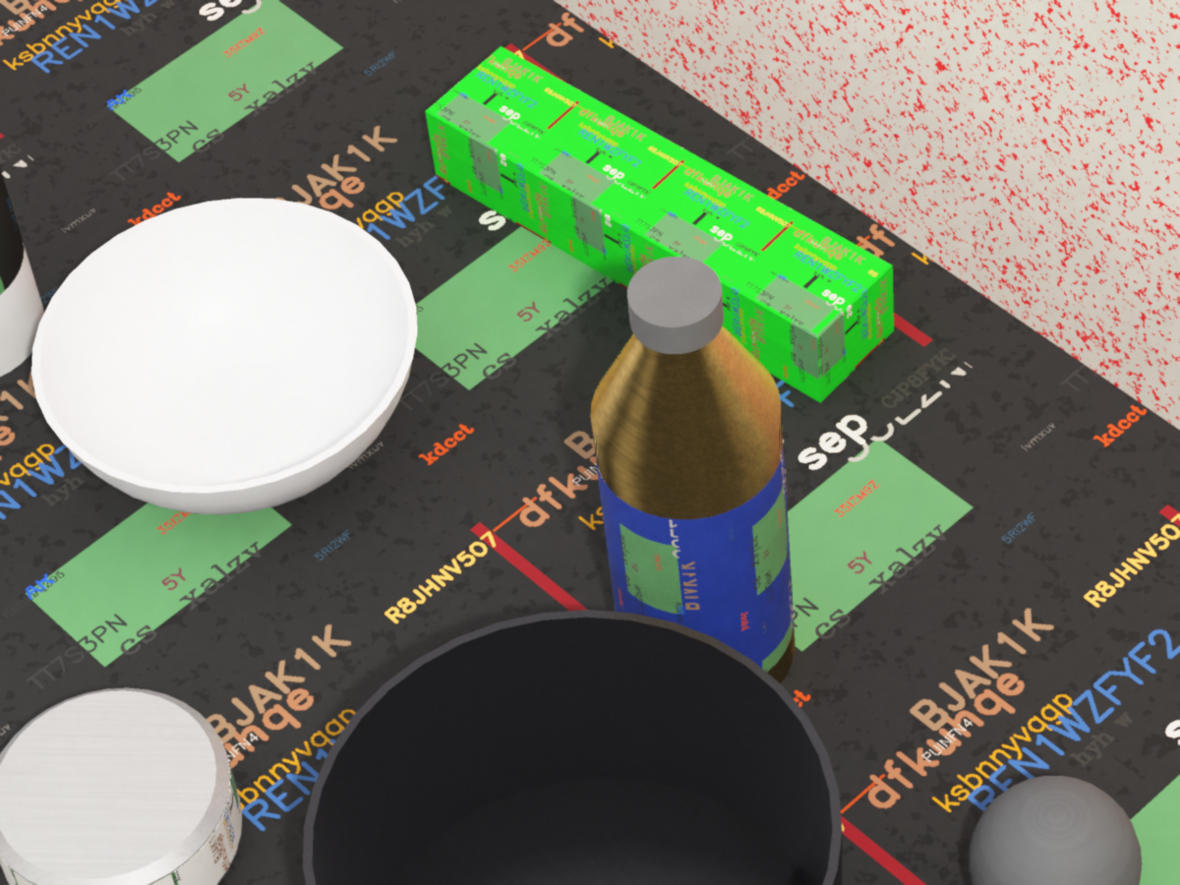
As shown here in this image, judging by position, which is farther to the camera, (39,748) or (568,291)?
(568,291)

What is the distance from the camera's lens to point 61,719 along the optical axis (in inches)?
47.11

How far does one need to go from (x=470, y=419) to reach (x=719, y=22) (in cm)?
36.2

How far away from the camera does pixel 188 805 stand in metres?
1.17

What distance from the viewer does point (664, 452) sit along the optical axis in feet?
3.64

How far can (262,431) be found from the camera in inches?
51.68

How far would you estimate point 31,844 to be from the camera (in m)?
1.17

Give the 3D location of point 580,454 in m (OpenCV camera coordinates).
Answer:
(-0.004, 0.005, 1.298)

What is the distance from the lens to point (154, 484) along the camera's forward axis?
48.80 inches

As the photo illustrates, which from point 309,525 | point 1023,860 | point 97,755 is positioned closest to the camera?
point 1023,860

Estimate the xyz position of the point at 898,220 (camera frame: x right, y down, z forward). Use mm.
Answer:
(142, -102, 1588)

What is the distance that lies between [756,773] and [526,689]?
0.08 meters

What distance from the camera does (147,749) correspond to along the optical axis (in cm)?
118.6

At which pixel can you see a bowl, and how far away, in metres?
(226, 354), 1.338 metres

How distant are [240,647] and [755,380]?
0.24 meters

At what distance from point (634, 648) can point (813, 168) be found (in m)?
0.53

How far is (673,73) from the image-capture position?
5.469 ft

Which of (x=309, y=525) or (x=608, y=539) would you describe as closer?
(x=608, y=539)

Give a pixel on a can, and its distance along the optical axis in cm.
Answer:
(117,795), 117.5 cm
